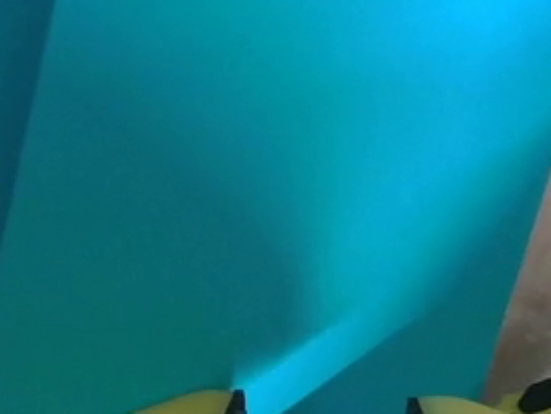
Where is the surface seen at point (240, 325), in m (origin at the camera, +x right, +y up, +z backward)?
(-0.004, -0.013, -0.091)

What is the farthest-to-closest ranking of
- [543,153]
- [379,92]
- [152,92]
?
1. [543,153]
2. [379,92]
3. [152,92]

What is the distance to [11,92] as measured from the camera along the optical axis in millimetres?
65

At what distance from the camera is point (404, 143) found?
10.1cm

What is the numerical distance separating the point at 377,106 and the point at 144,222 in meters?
0.03

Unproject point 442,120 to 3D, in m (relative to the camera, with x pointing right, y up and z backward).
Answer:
(0.023, 0.012, -0.106)

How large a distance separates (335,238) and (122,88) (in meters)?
0.04

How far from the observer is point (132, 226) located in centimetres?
7.6

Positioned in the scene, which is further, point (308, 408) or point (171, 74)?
point (308, 408)

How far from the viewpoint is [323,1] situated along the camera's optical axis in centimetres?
8.3

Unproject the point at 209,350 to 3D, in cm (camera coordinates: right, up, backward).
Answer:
(-0.7, -1.5, -8.9)

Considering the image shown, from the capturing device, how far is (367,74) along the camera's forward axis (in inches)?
3.61

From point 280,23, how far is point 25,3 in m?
0.03

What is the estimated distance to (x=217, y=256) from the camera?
8.5cm

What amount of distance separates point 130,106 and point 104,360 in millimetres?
25

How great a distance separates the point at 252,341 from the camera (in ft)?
0.31

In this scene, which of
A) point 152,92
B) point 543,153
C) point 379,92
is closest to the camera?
point 152,92

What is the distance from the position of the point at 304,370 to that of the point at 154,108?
1.77 inches

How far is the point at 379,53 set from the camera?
92 millimetres

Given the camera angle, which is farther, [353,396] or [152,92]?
[353,396]

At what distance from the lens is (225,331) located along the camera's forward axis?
0.295ft

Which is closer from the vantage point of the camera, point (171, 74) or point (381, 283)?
point (171, 74)

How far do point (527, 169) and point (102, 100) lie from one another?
0.270 feet
